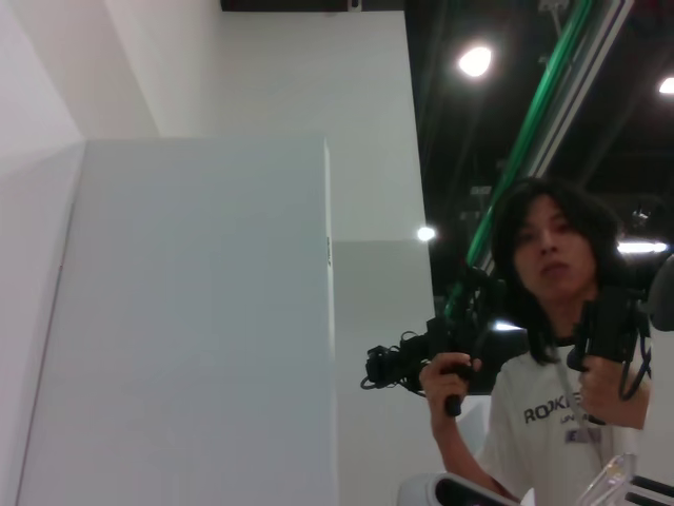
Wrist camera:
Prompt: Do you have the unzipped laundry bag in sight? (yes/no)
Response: No.

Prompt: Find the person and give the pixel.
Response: (553, 349)

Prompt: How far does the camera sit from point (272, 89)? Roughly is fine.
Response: Its depth is about 2.2 m.

